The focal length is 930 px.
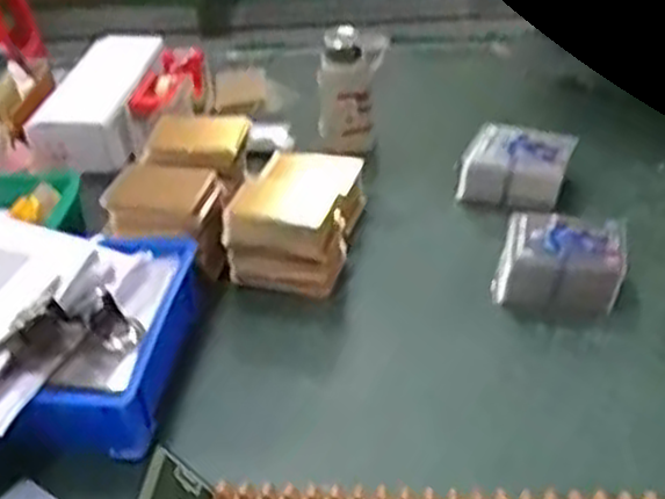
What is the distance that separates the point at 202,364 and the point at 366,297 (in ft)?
0.515

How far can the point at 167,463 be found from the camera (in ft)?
1.772

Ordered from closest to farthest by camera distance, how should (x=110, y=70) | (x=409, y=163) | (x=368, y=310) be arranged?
(x=368, y=310) < (x=409, y=163) < (x=110, y=70)

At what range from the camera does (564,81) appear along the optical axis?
3.613 ft

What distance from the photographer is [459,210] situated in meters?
0.896

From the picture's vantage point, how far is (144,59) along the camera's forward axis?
1125 millimetres

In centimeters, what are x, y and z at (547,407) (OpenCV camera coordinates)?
(15.8, 11.7, 69.1)

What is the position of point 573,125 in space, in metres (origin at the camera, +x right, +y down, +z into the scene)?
(0.263, -0.135, 1.022)

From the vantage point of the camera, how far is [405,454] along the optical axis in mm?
656

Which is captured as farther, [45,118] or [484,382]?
[45,118]

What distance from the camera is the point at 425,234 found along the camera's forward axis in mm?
880

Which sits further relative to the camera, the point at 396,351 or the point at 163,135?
the point at 163,135

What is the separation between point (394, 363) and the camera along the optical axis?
73.8 cm

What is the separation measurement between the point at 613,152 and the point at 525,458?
429 millimetres

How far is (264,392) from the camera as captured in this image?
0.725 m

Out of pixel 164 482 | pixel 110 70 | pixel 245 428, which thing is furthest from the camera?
pixel 110 70

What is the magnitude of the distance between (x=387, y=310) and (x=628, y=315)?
19.8 cm

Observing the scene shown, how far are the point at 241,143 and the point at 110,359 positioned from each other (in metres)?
0.267

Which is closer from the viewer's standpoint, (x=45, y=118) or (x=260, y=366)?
(x=260, y=366)

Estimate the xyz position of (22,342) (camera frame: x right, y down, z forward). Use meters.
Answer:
(-0.222, 0.067, 0.660)

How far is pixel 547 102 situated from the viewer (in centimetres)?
105.8

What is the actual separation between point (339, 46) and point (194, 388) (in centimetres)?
41.1

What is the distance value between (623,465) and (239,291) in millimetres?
358
